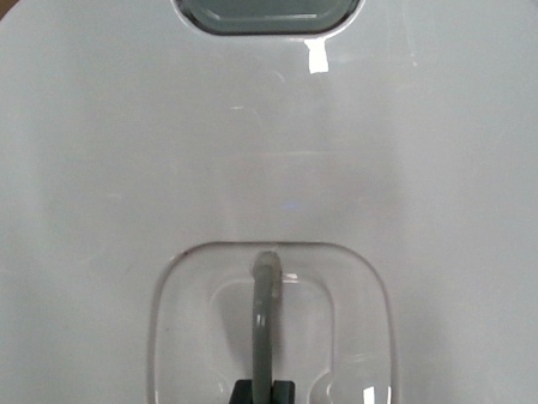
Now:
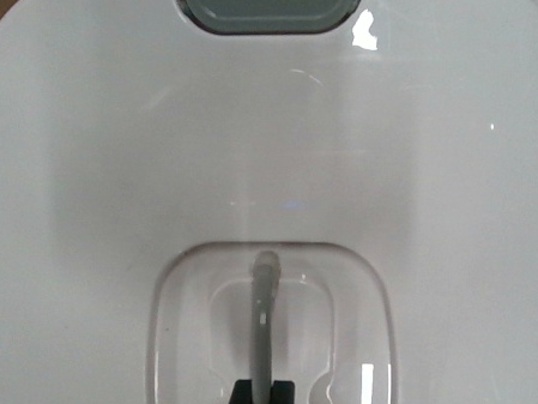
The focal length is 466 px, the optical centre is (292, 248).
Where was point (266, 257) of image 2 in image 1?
moved
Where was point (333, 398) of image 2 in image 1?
moved
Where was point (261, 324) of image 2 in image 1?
moved
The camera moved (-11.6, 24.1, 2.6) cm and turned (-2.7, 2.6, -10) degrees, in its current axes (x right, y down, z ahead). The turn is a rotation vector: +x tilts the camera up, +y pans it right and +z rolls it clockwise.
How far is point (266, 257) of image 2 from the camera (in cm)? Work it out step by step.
Same point in image 1: it moved, so can't triangulate
Estimated depth ≈ 17.1 cm
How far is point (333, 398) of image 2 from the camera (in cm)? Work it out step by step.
Same point in image 1: it moved, so can't triangulate
Estimated depth ≈ 17.7 cm
